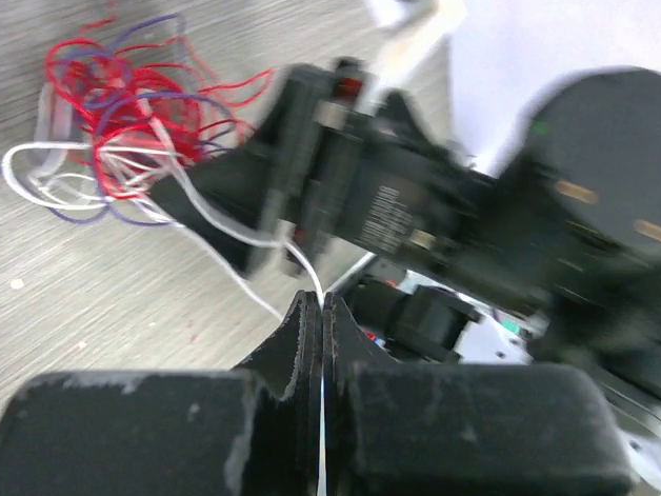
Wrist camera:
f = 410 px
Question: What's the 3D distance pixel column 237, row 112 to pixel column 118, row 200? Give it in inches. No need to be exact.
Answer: Approx. 4 in.

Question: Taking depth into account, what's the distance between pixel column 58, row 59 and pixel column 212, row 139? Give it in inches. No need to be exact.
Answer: Approx. 4 in.

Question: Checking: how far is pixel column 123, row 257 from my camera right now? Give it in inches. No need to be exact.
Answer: Approx. 11 in.

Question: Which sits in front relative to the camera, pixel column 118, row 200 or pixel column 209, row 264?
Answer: Pixel column 118, row 200.

